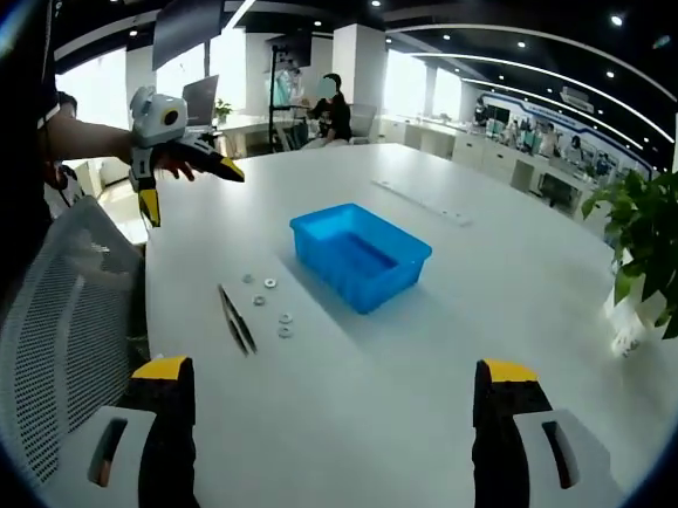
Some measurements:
For this image, determine the depth of the surface at 182,245.
0.370 m.
Say the depth of the surface at 246,233.
0.409 m.
Depth of the surface at 449,390 from the viewer?
0.196 m.
Compare the depth of the surface at 436,148 and the surface at 418,71. Which is farther?
The surface at 418,71.
What's the distance between the surface at 449,390 and the surface at 251,171?
0.757 m.
how far the surface at 246,233 from the surface at 436,148
3.244 m.
Which of these two is further from the camera: the surface at 420,79, the surface at 251,171?
The surface at 420,79.
Distance of the surface at 420,79 relative to the surface at 182,245?
5.283 m.
